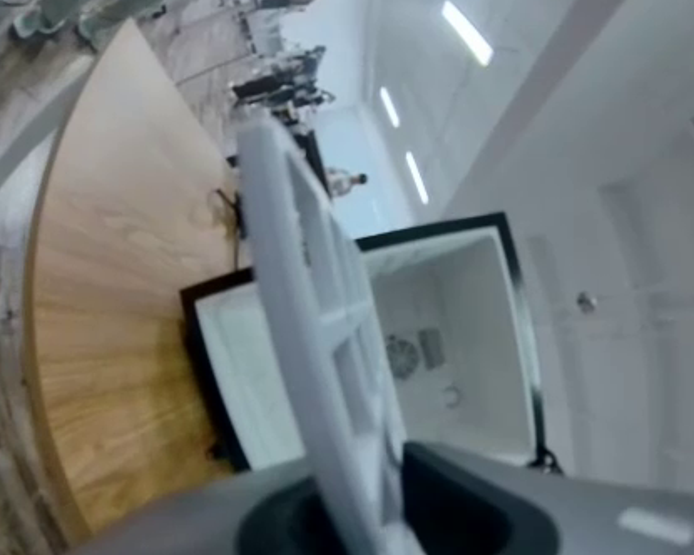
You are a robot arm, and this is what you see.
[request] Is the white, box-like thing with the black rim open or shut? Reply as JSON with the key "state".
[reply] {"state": "open"}
[request] Estimate how far from the lens the point at (619, 236) is.
[reply] Approximately 1.20 meters.
[request] depth of the fridge seen at (452, 341)
[reply] Approximately 0.49 meters.
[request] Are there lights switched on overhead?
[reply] Yes, several bright strip lights are glowing on the ceiling.
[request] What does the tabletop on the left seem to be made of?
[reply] It seems to be made of wood or a wood-look material.
